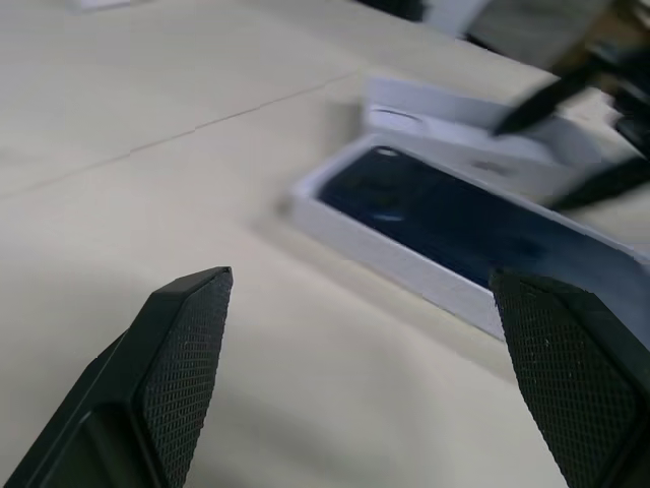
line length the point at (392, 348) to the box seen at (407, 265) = 42 mm
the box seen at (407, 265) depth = 182 mm
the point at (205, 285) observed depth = 84 mm
